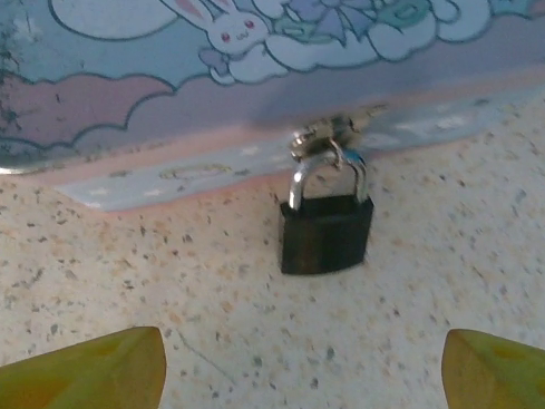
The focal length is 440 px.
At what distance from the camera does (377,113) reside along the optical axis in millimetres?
112

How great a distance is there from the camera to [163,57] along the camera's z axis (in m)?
0.099

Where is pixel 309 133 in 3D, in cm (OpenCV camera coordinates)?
(1.0, -2.0, 12.1)

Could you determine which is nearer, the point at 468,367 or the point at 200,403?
the point at 468,367

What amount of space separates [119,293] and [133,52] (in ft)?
0.310

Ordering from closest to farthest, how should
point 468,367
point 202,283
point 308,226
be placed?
point 468,367 < point 308,226 < point 202,283

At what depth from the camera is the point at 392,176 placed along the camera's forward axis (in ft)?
0.576

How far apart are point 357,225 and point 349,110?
5.3 centimetres

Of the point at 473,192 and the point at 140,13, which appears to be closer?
the point at 140,13

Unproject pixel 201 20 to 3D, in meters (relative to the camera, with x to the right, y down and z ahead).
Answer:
(-0.017, -0.043, 0.102)

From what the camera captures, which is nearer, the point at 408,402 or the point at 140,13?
the point at 140,13

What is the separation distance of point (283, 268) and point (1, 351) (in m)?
0.102

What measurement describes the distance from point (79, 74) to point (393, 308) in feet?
0.434

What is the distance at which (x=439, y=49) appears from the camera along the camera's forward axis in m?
0.104

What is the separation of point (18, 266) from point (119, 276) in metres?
0.036

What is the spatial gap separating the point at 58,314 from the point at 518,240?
0.180 meters

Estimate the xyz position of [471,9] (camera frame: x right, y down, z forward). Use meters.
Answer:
(0.051, -0.050, 0.106)

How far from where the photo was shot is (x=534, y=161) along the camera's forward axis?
18.1 centimetres

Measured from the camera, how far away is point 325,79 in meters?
0.101

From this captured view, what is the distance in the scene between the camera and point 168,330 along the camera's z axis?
0.525 feet

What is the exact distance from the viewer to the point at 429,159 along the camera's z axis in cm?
17.8

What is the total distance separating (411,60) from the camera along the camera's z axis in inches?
4.05

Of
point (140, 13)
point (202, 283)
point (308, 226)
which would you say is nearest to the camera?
point (140, 13)
